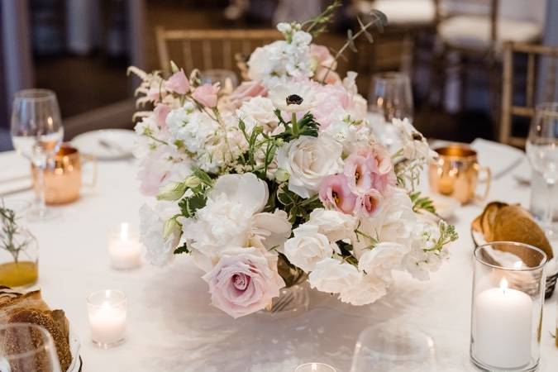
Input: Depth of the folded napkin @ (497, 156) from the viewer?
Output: Around 2.24 m.
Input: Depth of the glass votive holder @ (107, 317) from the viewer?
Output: Around 1.60 m.
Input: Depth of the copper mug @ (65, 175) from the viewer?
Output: Around 2.01 m.
